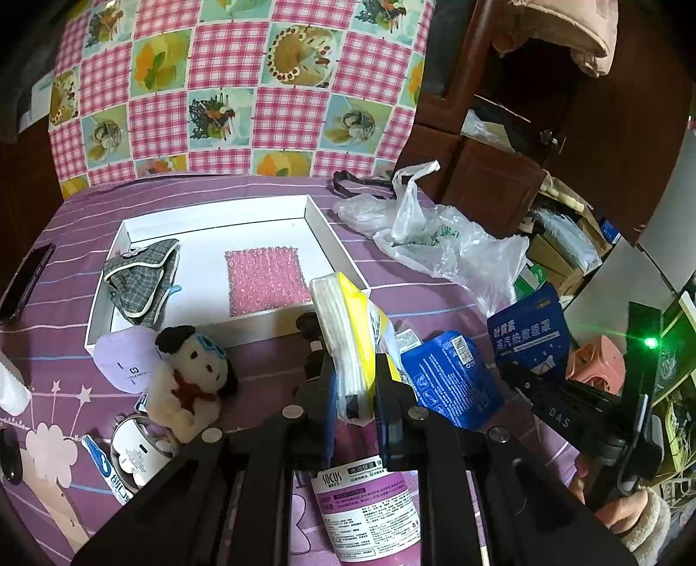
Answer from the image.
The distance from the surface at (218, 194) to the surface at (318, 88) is 0.247 meters.
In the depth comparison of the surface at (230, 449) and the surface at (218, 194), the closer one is the surface at (230, 449).
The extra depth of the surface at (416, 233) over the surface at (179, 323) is 0.109 meters.
